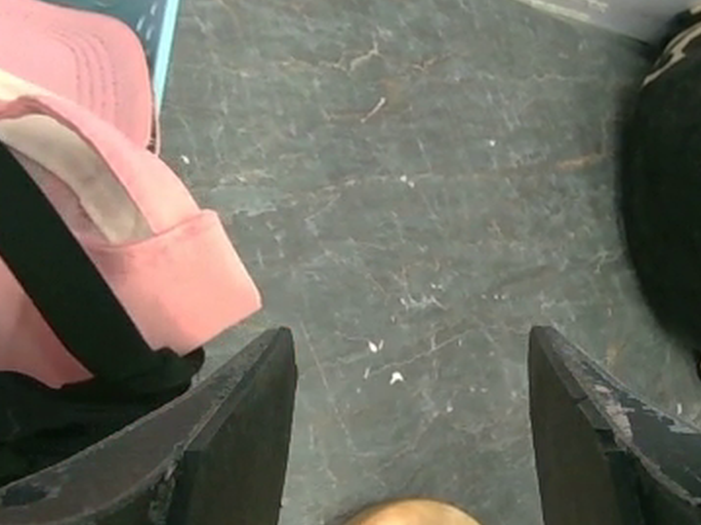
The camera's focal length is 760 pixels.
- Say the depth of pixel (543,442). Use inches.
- 5.0 inches.
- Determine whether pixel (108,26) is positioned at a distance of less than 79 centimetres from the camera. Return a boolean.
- True
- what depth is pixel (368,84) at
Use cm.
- 54.6 centimetres.
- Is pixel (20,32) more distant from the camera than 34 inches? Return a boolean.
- False
